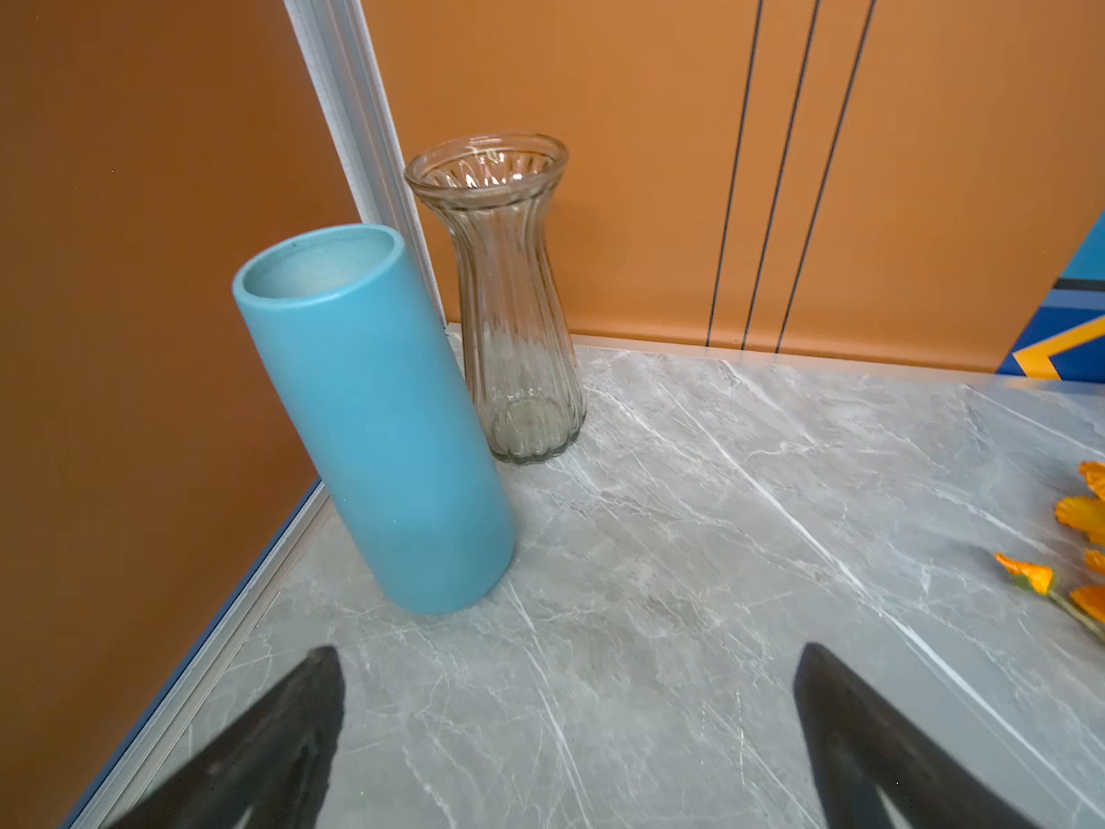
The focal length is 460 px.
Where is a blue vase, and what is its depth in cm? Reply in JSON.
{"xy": [345, 326], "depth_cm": 18.3}
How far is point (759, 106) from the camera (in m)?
0.369
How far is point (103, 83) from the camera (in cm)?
26.4
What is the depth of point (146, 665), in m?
0.321
